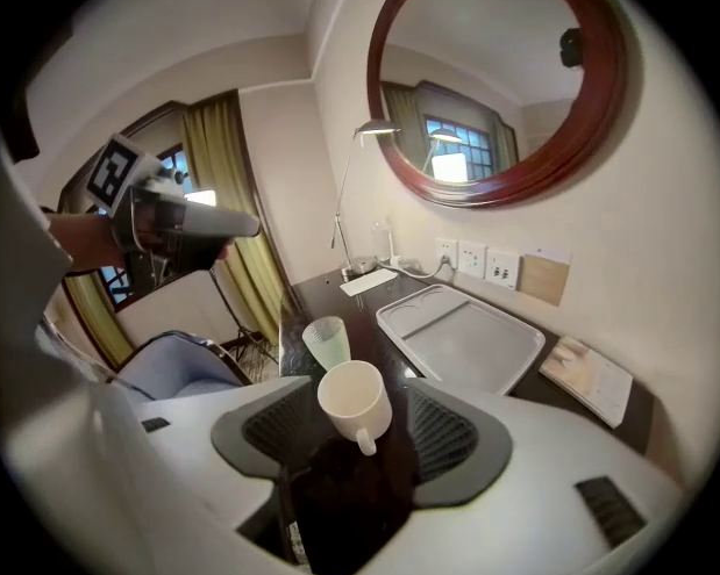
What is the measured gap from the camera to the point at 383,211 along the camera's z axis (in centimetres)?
80.6

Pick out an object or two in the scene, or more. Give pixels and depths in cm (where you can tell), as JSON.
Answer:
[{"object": "pale green glass", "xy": [327, 340]}, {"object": "mug", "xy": [355, 401], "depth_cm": 23.4}]

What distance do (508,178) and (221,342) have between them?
2.303 metres

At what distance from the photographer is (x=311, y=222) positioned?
1292 mm

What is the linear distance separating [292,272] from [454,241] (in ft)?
4.003

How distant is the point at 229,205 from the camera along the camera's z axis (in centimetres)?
106.7

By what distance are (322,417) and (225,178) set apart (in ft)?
5.175

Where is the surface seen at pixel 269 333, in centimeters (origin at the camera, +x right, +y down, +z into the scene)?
(-85.0, 43.6, 150.6)

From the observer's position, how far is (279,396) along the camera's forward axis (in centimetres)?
7.6

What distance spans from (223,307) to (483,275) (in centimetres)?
193.2

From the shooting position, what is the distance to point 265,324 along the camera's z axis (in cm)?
147.5

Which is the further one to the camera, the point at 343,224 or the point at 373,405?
the point at 343,224

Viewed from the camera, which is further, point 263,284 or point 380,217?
point 263,284

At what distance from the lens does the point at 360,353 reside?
0.362m

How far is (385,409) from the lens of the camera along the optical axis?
19.7 cm

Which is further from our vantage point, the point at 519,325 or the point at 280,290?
the point at 280,290

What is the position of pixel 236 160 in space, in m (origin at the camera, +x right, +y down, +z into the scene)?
(-0.906, -0.930, 0.962)

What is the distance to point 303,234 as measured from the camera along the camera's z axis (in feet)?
4.269
